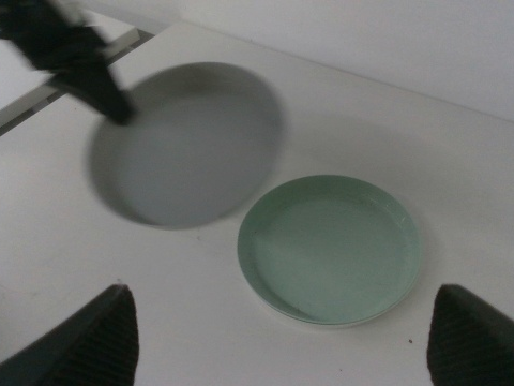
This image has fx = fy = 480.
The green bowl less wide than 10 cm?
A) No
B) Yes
A
